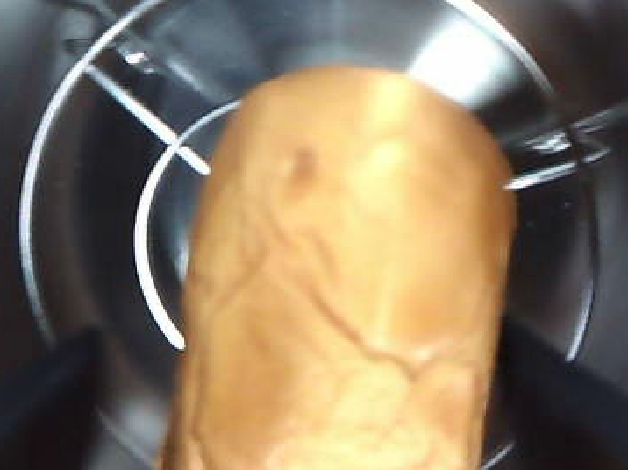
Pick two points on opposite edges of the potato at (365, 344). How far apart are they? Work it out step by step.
Physical size ≈ 4.3 cm
Edge pixels: (185, 314), (495, 366)
Size in the image = sqrt((495 - 185)^2 + (366 - 314)^2) = 314 px
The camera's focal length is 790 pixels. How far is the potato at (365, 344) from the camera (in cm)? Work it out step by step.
Distance from the camera = focal length * physical size / size in the image = 790 * 4.3 / 314 = 10.8 cm
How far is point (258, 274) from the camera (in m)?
0.10
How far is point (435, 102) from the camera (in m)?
0.11
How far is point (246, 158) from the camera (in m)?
0.11
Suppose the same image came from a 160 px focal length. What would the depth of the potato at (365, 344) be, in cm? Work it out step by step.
Distance from the camera = focal length * physical size / size in the image = 160 * 4.3 / 314 = 2.2 cm
